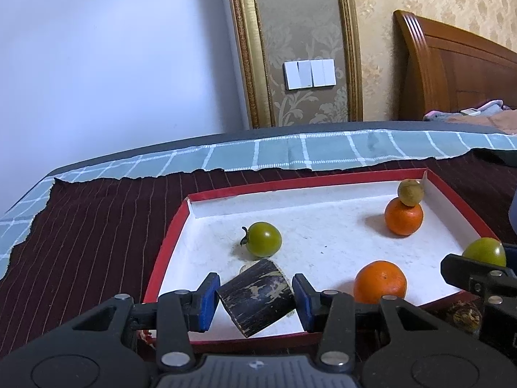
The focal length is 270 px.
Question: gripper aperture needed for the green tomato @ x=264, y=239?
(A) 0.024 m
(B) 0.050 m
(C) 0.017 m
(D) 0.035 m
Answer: (D) 0.035 m

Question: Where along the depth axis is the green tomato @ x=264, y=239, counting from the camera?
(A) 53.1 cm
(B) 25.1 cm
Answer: (B) 25.1 cm

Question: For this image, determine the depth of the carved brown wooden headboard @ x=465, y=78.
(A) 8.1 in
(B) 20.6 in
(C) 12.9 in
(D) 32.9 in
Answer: (D) 32.9 in

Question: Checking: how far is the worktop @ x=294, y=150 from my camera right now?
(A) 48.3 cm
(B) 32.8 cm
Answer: (A) 48.3 cm

